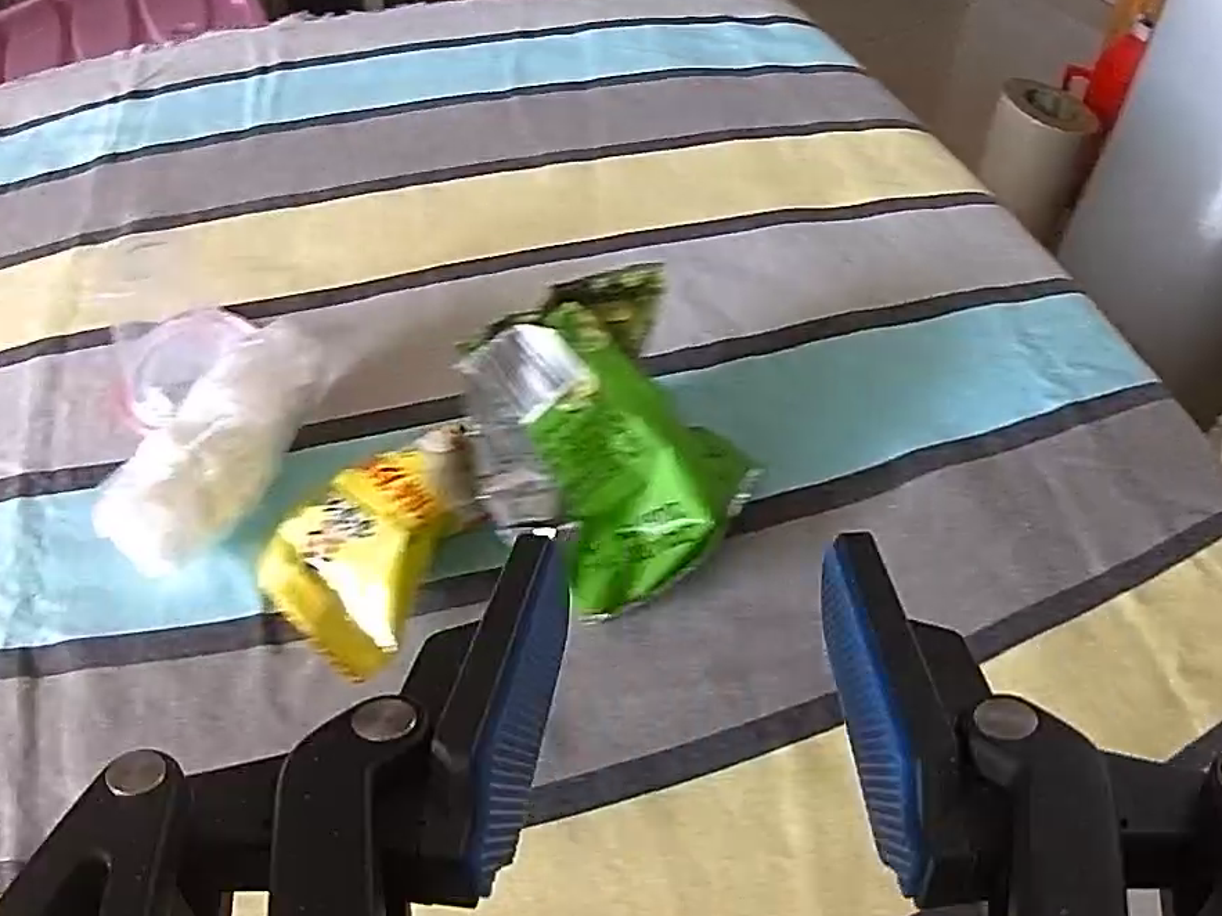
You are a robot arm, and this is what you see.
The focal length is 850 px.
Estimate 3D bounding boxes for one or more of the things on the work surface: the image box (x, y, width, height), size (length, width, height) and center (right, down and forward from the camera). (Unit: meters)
1. yellow snack wrapper: [256, 429, 215, 250], [0.048, 0.035, 0.024], [-0.049, 0.021, 0.178] m
2. clear plastic bag: [93, 320, 236, 257], [0.068, 0.028, 0.025], [-0.091, 0.003, 0.188] m
3. green snack bag: [468, 303, 285, 313], [0.049, 0.048, 0.045], [0.005, 0.000, 0.183] m

